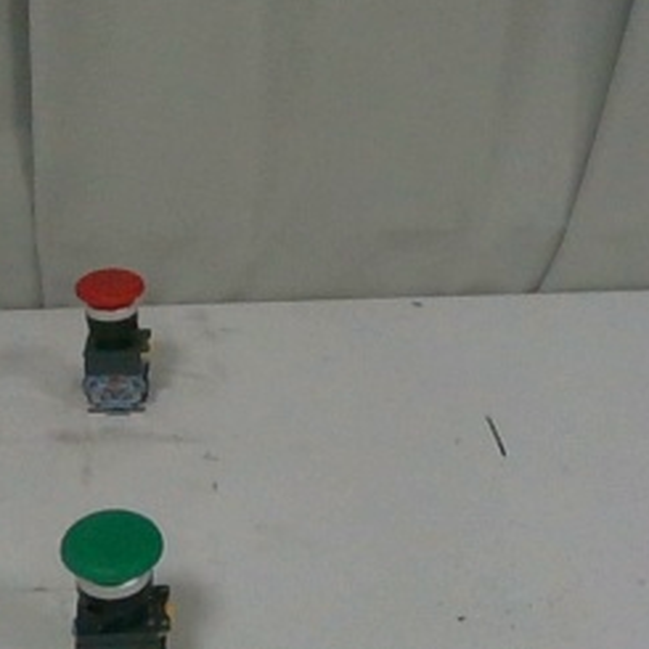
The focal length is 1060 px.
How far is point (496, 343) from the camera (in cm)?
66.2
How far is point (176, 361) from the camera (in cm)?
65.3
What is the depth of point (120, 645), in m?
0.400
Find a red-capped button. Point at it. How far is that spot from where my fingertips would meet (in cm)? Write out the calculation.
Where the fingertips would meet: at (268, 599), depth ~ 10.0 cm
Red-capped button: at (104, 290), depth ~ 57.6 cm
Ahead = object depth - fingertip depth = 57.6 - 10.0 = 47.6 cm
Right of the fingertips ~ -5.2 cm
Down from the fingertips ~ -6.2 cm
Straight-line distance = sqrt(ahead**2 + right**2 + down**2) = sqrt(47.6**2 + (-5.2)**2 + (-6.2)**2) = 48.3 cm
